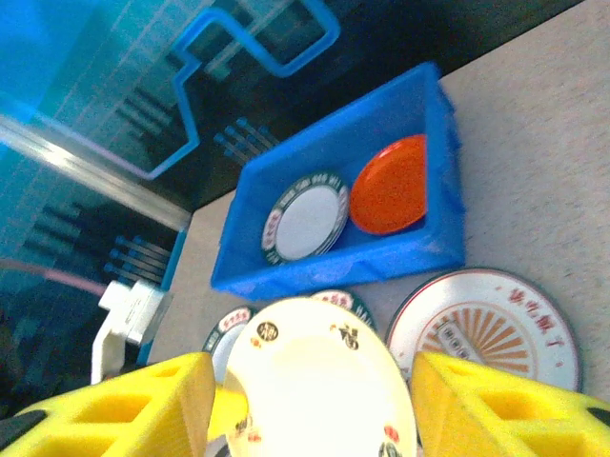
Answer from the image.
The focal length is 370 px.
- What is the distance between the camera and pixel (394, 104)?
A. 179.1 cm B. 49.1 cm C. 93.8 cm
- B
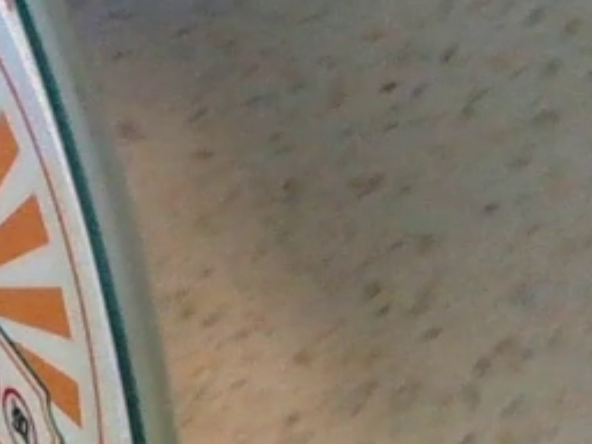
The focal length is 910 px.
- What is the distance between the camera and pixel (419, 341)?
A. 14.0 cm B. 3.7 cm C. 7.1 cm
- A
